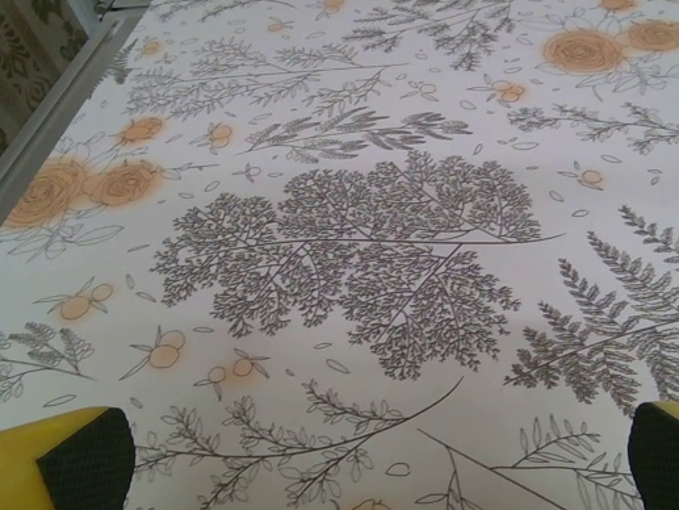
- the spot at column 384, row 301 observed depth (centimetres): 18.8
- distant one of the spot at column 235, row 305, the spot at column 197, row 193: spot at column 197, row 193
- greater camera distance (the spot at column 376, row 496, the spot at column 415, row 233): spot at column 415, row 233
- camera-to-spot at column 45, row 268 distance (centimetres): 22.4
- distance camera to the spot at column 93, row 8 (centimetres): 43.3
- spatial distance the spot at column 376, row 496 to the spot at column 197, row 193 (centimetres): 15.2
